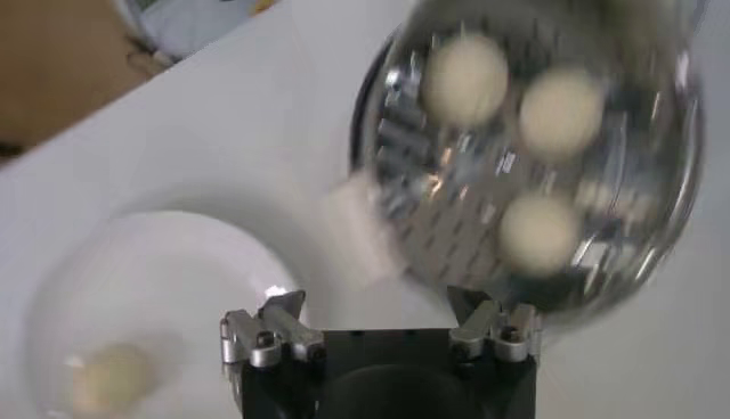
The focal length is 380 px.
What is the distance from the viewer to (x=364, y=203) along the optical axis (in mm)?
288

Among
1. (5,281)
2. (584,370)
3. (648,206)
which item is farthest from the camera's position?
(584,370)

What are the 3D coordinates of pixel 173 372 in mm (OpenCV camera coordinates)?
(-243, 198, 467)

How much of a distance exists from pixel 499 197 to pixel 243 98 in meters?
0.320

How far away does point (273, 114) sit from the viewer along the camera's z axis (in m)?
0.469

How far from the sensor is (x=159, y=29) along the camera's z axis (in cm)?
89.6

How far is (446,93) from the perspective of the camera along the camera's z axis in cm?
33.0

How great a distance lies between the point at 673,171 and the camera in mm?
336

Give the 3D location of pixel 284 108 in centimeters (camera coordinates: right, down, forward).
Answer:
(-10.6, -13.1, 47.1)

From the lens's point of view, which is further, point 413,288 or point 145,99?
point 413,288

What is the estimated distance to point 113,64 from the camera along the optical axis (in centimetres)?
109.1

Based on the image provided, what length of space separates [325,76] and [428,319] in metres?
0.356

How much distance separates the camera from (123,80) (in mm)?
1100

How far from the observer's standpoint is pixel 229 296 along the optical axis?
1.544ft

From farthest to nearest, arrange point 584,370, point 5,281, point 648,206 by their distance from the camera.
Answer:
point 584,370, point 5,281, point 648,206

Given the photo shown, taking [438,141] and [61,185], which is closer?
[438,141]

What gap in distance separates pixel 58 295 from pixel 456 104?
0.484m

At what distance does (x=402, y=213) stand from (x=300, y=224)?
18.1 centimetres

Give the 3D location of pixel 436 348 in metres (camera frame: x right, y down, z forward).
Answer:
(0.028, 0.056, 0.156)

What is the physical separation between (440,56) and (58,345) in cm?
52.6

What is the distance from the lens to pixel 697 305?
19.88 inches

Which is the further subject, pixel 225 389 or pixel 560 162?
pixel 225 389

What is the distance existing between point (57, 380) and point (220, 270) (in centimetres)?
22.3
